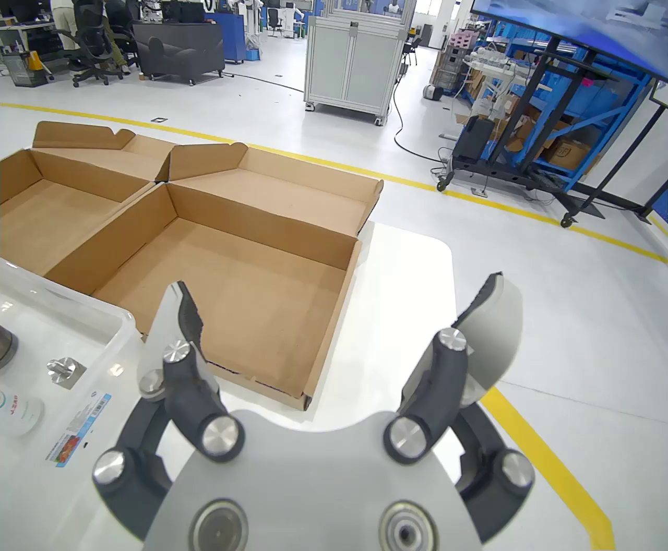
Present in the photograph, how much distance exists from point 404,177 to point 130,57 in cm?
470.8

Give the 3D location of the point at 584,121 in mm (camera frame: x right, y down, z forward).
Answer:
(1673, -928, 1431)

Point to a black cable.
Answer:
(416,152)

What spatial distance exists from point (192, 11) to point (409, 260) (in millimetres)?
4735

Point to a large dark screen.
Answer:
(574, 20)

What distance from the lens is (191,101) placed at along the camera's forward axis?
9.097 feet

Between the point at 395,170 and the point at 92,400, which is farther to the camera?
the point at 395,170

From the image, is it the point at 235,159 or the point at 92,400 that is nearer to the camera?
the point at 92,400

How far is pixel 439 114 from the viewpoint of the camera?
3.226m

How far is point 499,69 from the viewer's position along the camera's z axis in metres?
1.466

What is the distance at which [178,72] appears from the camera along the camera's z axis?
125.28 inches

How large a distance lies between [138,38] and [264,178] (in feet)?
14.401

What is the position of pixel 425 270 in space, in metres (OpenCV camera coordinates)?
(0.166, 0.008, 0.418)

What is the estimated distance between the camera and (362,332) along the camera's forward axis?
33.0 cm

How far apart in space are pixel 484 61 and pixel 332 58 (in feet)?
4.409

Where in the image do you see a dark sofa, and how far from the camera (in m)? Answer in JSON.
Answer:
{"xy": [177, 48], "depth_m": 2.995}

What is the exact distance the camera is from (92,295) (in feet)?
1.049

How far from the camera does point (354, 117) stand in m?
2.845

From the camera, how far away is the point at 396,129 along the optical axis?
266.2 cm

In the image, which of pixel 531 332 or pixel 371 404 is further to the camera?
pixel 531 332
